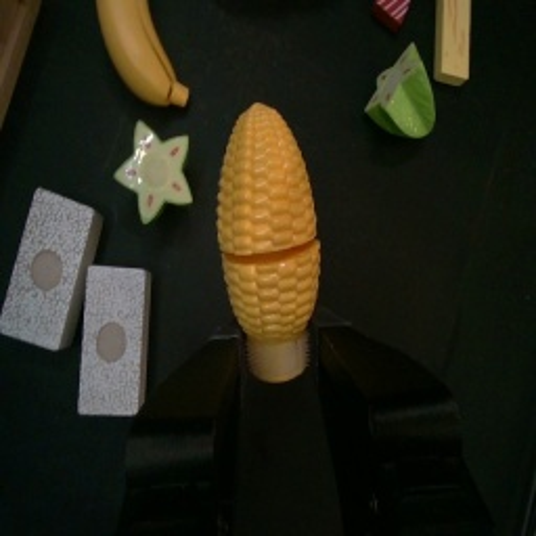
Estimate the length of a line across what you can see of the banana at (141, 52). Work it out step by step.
Actual span ≈ 3.6 cm
Endpoints: (114, 65), (159, 45)
Span in pixels = √((159 - 114)² + (65 - 45)²) = 49 px
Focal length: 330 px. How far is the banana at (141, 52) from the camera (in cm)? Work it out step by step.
Depth = focal length · actual span / span in pixels = 330 · 3.6 / 49 = 24.2 cm
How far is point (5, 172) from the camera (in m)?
0.252
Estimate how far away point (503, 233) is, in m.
0.309
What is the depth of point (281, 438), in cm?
27.1
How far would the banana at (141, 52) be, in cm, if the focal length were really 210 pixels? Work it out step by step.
Depth = focal length · actual span / span in pixels = 210 · 3.6 / 49 = 15.4 cm
